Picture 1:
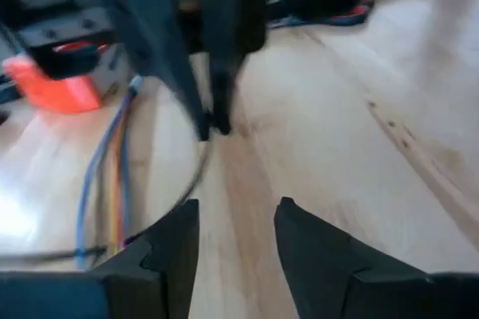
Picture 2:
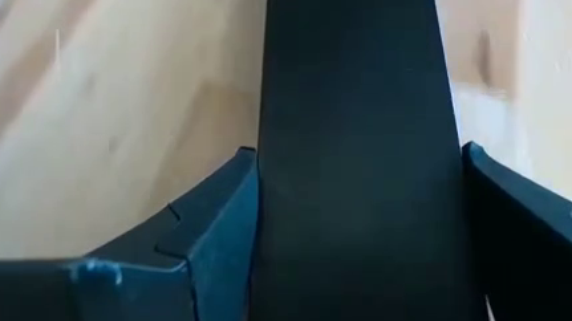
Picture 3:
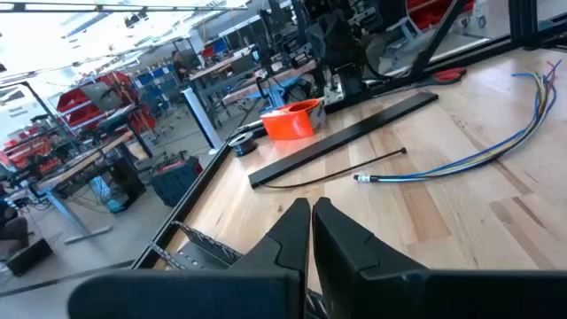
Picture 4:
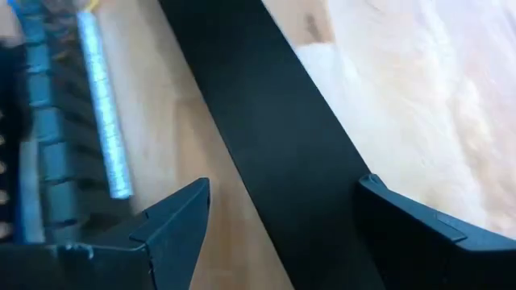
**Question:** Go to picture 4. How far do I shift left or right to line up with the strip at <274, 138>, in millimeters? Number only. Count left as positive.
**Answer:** 5

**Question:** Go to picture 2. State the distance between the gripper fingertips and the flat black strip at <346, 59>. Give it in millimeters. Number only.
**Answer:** 29

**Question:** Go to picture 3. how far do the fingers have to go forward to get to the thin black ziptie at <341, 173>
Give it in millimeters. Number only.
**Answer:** 328

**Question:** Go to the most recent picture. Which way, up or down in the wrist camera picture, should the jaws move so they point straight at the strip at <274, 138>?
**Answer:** up

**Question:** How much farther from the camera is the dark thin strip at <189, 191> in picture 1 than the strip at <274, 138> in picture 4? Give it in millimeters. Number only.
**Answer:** 103

